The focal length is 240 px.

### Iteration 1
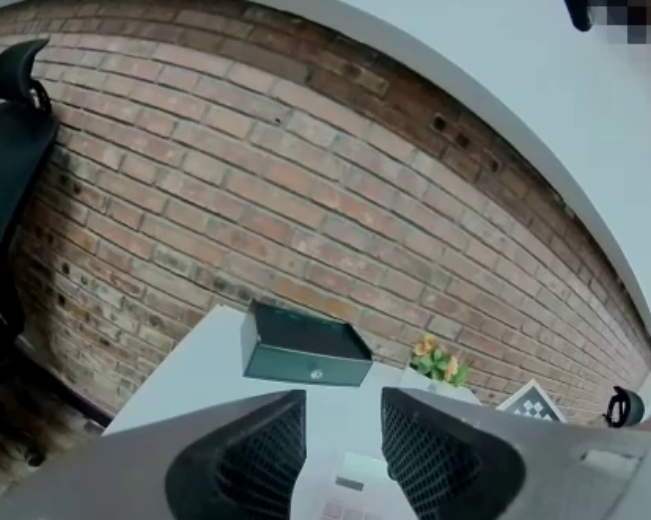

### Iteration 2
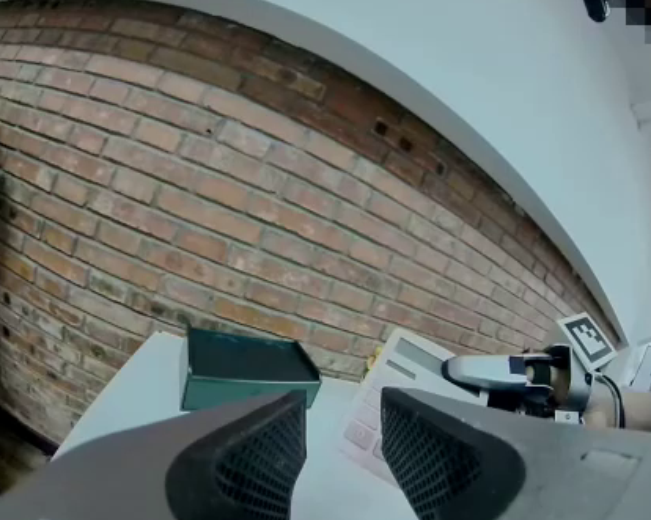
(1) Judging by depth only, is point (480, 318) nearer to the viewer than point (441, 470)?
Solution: nope
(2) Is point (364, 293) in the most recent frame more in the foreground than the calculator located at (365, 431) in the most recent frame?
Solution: nope
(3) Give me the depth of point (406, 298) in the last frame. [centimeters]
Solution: around 62.1 centimeters
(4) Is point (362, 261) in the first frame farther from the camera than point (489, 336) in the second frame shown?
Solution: nope
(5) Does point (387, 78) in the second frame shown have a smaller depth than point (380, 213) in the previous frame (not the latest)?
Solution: yep
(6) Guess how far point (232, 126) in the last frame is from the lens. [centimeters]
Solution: around 46.6 centimeters
